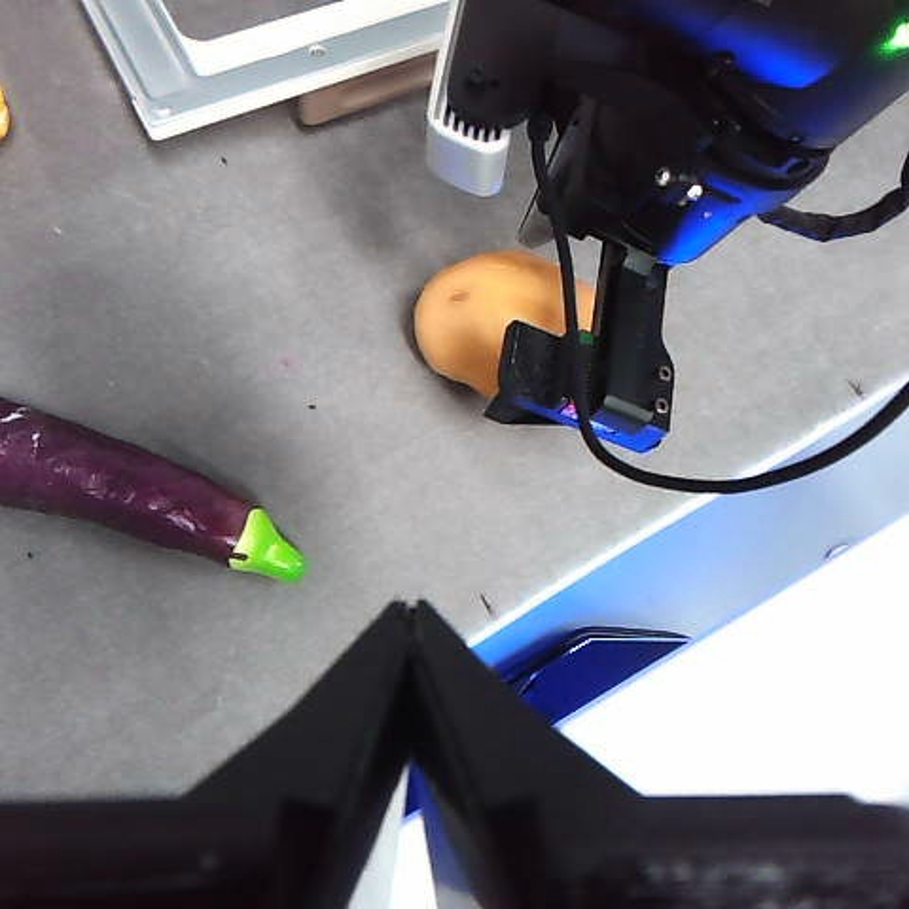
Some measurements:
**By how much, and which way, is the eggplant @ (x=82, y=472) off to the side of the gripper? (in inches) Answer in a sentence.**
The lateral move that lines the hand up with the eggplant @ (x=82, y=472) is 4.8 in left.

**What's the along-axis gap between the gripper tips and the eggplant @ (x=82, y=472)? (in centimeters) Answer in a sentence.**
Looking down the gripper's axis, the fingertips are behind the eggplant @ (x=82, y=472) by 19.1 cm.

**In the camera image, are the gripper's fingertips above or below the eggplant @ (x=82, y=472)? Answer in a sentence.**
The gripper's fingertips appear below the eggplant @ (x=82, y=472) in the camera image.

